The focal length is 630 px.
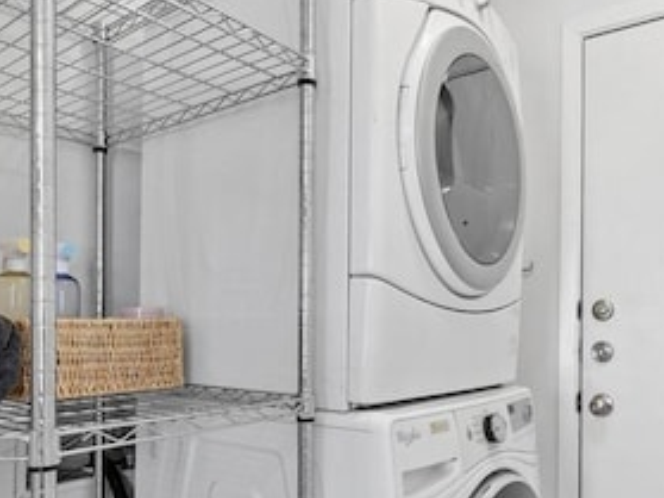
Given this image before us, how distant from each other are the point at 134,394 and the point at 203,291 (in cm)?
25

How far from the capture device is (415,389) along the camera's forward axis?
3.80 feet

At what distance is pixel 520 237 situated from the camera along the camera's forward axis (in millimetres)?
1486

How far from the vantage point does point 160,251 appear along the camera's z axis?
1440 mm

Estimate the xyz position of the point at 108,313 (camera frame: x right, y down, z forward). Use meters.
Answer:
(-0.53, 0.16, 1.55)

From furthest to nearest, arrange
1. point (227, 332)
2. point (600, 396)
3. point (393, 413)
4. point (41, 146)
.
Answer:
point (600, 396)
point (227, 332)
point (393, 413)
point (41, 146)

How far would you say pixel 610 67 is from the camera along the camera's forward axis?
6.35 ft

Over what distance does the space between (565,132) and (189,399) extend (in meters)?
1.41

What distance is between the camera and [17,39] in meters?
1.39

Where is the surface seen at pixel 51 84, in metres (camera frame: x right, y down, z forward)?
(-0.32, -0.18, 0.80)

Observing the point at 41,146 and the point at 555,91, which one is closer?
the point at 41,146

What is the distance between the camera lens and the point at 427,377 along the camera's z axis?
1.18 meters

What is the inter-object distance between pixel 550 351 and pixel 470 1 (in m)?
1.07

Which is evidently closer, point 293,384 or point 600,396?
point 293,384

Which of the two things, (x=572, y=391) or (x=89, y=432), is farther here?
(x=572, y=391)

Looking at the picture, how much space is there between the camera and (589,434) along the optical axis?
5.98 feet

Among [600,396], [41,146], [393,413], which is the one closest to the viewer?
[41,146]

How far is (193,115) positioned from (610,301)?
1.27 meters

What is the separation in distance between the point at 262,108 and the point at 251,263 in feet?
0.97

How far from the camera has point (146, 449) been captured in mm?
1386

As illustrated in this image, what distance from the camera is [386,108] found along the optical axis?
1.14 m

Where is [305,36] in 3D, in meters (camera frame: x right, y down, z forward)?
(-0.04, -0.35, 1.15)

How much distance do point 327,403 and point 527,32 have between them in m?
1.56
